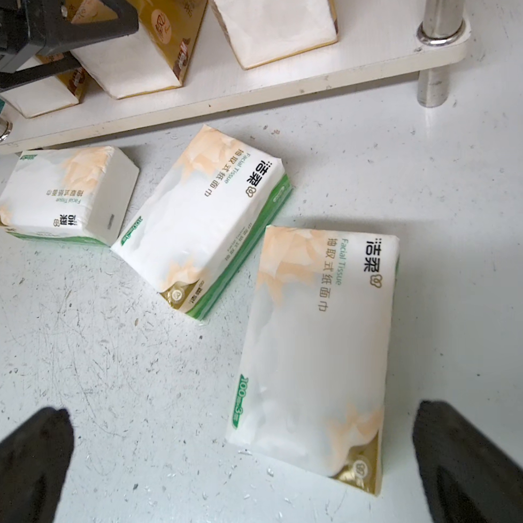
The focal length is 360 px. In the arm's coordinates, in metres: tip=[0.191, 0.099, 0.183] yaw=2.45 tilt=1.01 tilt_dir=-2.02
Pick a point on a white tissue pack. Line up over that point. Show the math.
White tissue pack: at (307, 416)
Where the gripper would land: (317, 433)
Gap right in the picture: about -0.005 m
Gap up in the picture: about 0.008 m
Picture right, in the arm's axes = (cos(yaw), sin(yaw)) = (cos(2.45), sin(2.45)) = (-0.770, 0.638)
Picture up, in the arm's axes = (-sin(yaw), cos(yaw)) = (-0.638, -0.770)
Move = gap right * picture right + gap up * picture up = -0.005 * (-0.770, 0.638) + 0.008 * (-0.638, -0.770) = (-0.001, -0.009) m
Target = tip + move = (0.191, 0.099) + (-0.001, -0.009) = (0.190, 0.090) m
Length of the move = sqrt((-0.001)^2 + (-0.009)^2) = 0.009 m
Lined up before moving (within 0.02 m)? 0.009 < 0.02, so yes
